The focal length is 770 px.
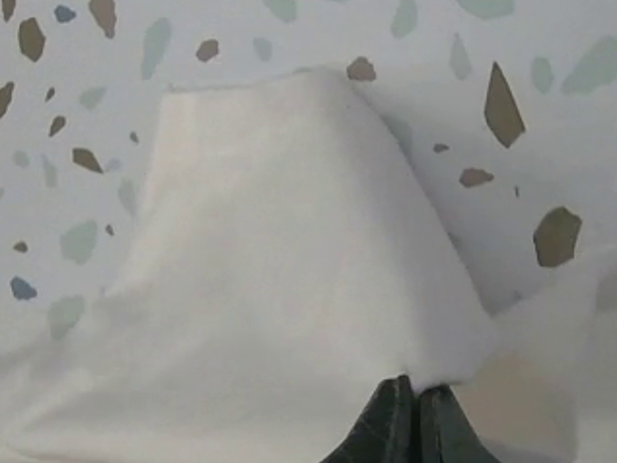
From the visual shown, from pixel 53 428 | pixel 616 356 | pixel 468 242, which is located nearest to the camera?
pixel 616 356

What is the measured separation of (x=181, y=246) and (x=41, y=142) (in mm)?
89

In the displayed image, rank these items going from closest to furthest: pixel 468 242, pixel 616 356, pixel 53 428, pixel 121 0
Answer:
pixel 616 356
pixel 468 242
pixel 53 428
pixel 121 0

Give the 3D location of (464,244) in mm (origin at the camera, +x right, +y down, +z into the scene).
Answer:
(51, 4, 245)

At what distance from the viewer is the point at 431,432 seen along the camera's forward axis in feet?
0.360

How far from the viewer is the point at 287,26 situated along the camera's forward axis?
0.285 metres

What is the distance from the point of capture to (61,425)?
0.300 m

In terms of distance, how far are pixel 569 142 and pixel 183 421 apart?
6.30 inches

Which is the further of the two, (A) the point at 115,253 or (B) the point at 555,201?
(A) the point at 115,253

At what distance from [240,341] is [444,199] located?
0.282 feet

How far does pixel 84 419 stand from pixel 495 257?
0.166m

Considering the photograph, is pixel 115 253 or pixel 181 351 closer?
pixel 181 351

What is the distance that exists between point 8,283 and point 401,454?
285 mm

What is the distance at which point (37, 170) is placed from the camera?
0.345 meters

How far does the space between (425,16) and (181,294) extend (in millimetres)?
132

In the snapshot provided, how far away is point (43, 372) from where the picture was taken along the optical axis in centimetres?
31.9

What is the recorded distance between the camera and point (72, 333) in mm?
326

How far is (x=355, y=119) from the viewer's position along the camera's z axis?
25.9 centimetres

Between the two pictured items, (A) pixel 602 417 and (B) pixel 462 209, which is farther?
(B) pixel 462 209

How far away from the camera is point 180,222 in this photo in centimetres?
30.0

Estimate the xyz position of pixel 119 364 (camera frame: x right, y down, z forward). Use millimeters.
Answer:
(-71, 51, 301)

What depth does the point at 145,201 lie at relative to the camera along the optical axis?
31.2 cm

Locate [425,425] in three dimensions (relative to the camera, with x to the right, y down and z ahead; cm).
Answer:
(1.8, 3.0, 11.5)
